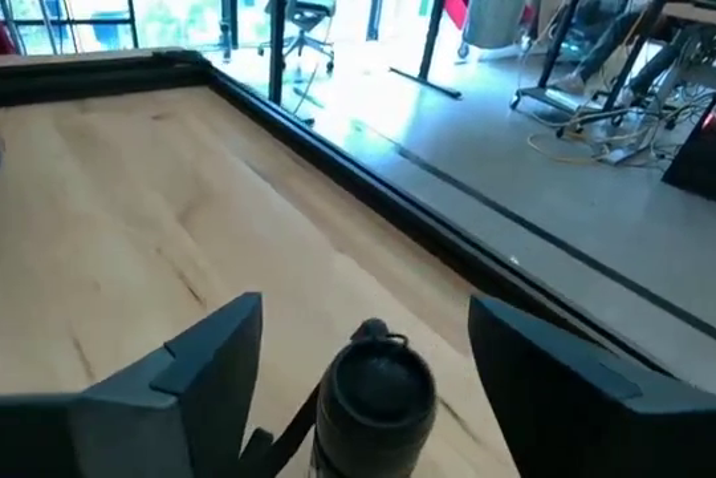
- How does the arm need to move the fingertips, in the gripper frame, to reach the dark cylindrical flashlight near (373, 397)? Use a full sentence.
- For the jaws to reach the dark cylindrical flashlight near (373, 397), they need to travel 1 mm to the left, 12 mm down and 16 mm back.
